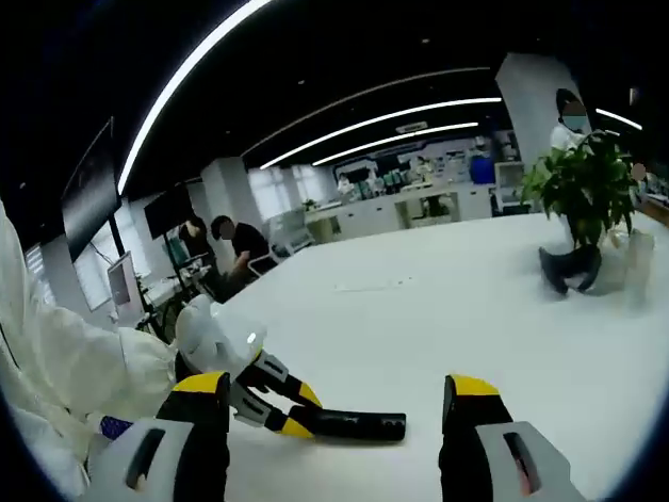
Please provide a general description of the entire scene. The photo shows a wide, distorted view across a large white table in an office or laboratory space with a dark ceiling and bright strip lights. Gripper jaws with yellow tips appear at the bottom edge, and another gripper on the left holds a dark cylindrical object, while a leafy green plant stands on the right. People, screens and cluttered white counters are visible in the background.
What depth does the camera see the table at (492, 314) at? Reply in plain English. 328 millimeters.
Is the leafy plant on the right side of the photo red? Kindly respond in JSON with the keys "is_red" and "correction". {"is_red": false, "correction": "The leafy plant on the right side is green, not red."}
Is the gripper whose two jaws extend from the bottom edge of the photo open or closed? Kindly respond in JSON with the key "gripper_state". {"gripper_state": "open"}
